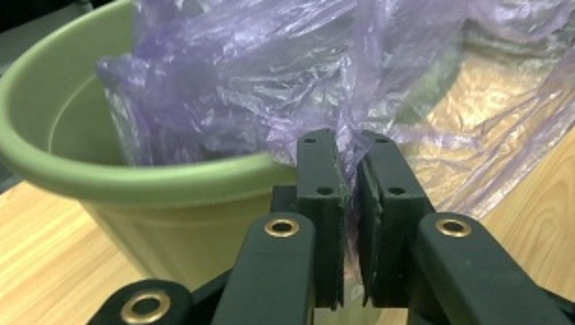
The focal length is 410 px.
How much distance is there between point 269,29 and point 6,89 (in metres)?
0.122

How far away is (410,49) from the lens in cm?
11.5

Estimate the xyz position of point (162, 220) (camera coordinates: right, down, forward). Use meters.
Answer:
(-0.042, 0.020, 0.142)

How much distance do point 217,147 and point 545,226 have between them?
11.68 inches

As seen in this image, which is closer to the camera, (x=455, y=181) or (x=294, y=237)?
(x=294, y=237)

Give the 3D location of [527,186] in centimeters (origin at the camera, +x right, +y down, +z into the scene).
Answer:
(21.6, 2.2, 35.4)

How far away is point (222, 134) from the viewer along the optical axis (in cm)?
14.6

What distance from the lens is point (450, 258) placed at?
0.064m

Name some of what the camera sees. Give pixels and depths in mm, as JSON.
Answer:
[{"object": "bag", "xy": [401, 55], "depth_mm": 114}, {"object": "pot", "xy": [145, 188], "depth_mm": 124}]

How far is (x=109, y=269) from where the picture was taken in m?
0.354

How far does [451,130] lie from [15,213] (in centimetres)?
45.0

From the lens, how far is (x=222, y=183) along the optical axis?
0.122 m

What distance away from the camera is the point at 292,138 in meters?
0.113

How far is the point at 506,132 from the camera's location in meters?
0.128

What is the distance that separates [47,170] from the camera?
136 millimetres

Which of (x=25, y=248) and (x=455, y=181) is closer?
(x=455, y=181)

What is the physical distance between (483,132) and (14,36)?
7.005ft

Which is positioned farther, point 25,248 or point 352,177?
point 25,248
